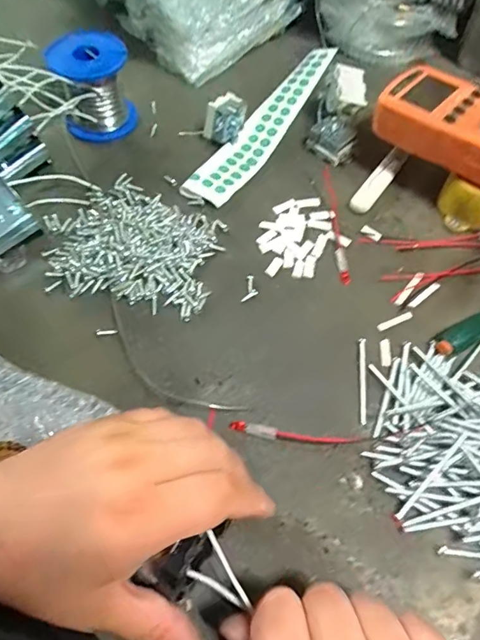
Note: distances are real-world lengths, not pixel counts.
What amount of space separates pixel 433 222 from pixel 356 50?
0.252 meters

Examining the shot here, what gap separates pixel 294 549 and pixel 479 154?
11.64 inches

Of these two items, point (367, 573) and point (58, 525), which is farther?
point (367, 573)

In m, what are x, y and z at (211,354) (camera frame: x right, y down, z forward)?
(-0.020, 0.024, 0.315)

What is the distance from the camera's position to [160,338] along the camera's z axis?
32.1 cm

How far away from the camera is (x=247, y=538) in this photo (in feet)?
0.846

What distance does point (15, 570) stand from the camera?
18.9 cm

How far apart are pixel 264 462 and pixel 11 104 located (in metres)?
0.316

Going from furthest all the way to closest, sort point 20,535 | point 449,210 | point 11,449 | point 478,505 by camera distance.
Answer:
point 449,210, point 478,505, point 11,449, point 20,535

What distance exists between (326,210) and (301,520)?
0.242 metres

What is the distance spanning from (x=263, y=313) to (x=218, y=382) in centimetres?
6.4

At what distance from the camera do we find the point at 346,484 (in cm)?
27.0

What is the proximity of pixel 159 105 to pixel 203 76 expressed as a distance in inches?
2.48

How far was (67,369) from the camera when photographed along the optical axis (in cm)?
31.7

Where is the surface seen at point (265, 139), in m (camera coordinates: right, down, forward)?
(0.024, -0.167, 0.424)

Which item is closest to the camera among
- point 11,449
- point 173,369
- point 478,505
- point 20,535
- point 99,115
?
point 20,535

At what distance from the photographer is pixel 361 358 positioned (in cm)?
31.5

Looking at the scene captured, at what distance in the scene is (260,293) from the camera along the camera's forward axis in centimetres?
34.2

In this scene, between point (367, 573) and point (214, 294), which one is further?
point (214, 294)

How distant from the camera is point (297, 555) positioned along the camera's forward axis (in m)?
0.253

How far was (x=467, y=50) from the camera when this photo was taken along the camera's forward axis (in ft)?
1.637

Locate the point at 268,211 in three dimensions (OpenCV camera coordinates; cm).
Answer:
(2.3, -9.0, 37.9)

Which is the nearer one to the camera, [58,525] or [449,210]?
[58,525]
